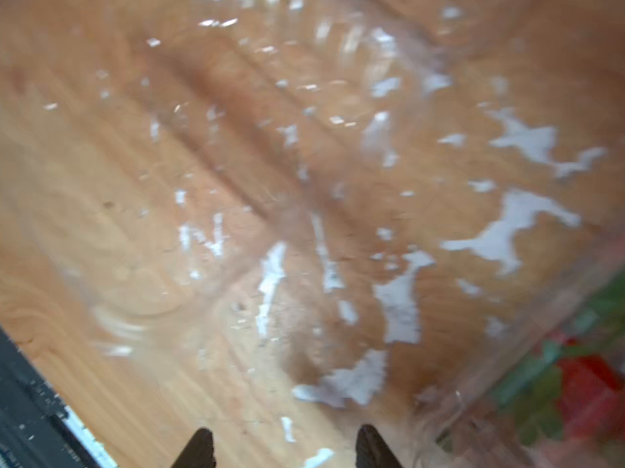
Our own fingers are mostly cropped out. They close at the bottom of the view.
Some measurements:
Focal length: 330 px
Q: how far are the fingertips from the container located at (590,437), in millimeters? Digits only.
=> 91
